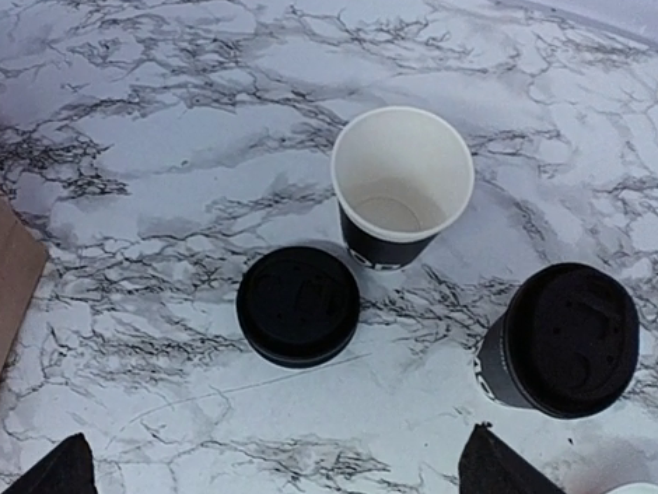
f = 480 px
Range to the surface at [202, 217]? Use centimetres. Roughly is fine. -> Approximately 38 cm
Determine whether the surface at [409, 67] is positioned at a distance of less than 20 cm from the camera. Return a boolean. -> False
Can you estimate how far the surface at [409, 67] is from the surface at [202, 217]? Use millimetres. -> Approximately 245 mm
